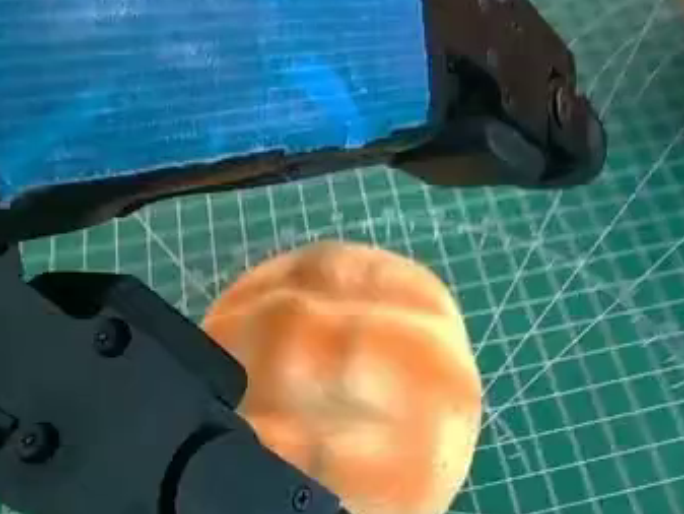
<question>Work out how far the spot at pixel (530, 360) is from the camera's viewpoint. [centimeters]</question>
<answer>21.5 cm</answer>
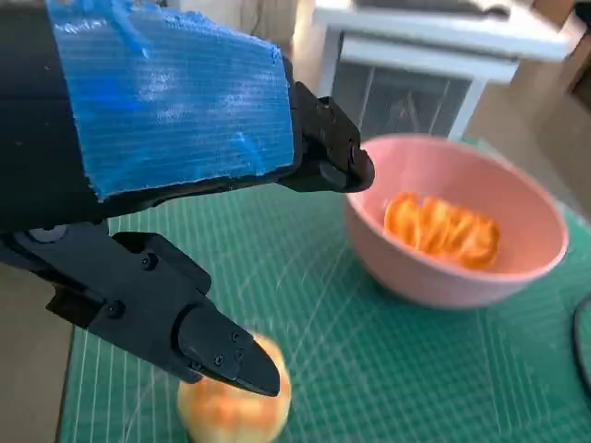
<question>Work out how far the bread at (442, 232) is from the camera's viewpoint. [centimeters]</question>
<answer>34.5 cm</answer>
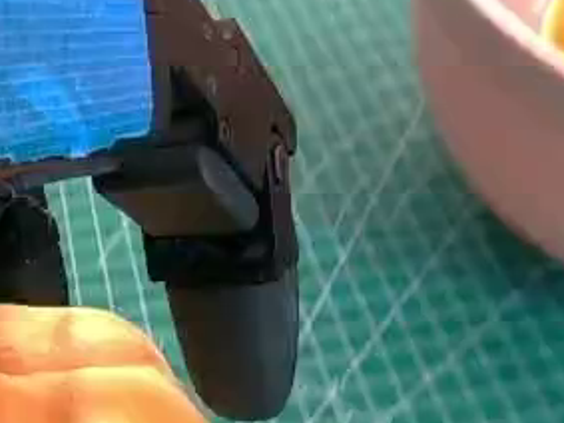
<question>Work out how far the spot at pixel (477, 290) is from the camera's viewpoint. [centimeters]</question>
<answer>25.9 cm</answer>
